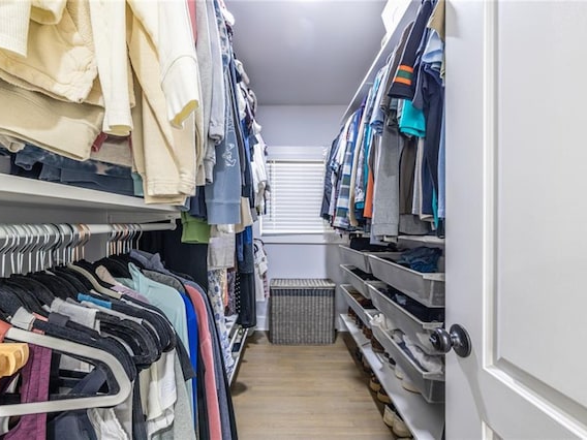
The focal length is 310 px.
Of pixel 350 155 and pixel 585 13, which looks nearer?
pixel 585 13

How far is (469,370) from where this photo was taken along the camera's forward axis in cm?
68

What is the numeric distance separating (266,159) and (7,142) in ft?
8.11

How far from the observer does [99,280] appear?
0.82m

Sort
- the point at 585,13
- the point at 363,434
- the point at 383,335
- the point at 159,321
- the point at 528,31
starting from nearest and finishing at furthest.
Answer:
the point at 585,13, the point at 528,31, the point at 159,321, the point at 383,335, the point at 363,434

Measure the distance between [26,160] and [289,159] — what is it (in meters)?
2.61

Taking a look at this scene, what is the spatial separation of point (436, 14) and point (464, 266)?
65 centimetres

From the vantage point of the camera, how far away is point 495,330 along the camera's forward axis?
62 centimetres

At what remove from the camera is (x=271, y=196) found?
3.20 meters

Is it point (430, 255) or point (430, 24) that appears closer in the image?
point (430, 24)

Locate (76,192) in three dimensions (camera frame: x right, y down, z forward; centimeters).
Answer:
(-43, -5, 60)

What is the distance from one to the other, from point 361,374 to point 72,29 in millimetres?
2439

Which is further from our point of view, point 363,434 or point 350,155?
point 350,155

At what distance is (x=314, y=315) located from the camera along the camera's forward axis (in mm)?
2829

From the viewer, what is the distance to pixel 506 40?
0.59 meters

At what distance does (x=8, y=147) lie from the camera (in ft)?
1.86

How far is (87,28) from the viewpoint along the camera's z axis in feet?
1.75

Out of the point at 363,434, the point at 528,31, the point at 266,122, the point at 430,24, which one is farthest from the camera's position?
the point at 266,122

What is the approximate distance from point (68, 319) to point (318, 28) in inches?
81.2

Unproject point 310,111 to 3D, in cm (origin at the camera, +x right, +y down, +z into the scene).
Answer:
(17, -113, 323)

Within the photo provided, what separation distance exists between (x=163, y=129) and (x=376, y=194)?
0.83 metres

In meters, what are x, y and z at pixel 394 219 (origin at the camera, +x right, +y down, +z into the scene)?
(0.37, 0.00, 1.17)

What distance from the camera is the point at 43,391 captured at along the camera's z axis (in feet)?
1.61
